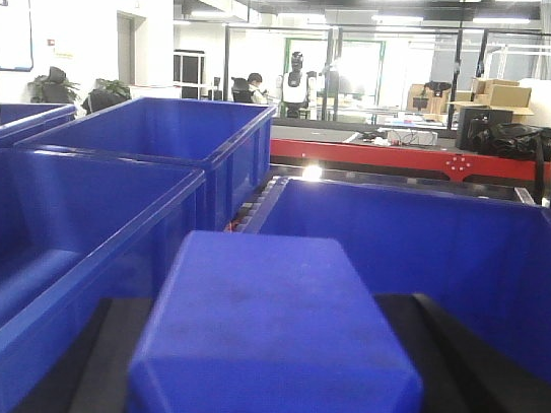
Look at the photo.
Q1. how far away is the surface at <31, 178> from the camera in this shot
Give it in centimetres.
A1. 78.8 cm

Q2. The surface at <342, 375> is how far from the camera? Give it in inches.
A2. 2.8 in

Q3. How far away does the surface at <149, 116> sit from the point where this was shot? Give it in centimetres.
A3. 120.8 cm

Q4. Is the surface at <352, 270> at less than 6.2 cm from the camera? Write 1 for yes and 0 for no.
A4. 0

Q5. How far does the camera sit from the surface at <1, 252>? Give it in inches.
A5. 30.9 in

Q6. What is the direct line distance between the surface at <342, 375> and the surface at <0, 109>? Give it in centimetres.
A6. 109.4 cm

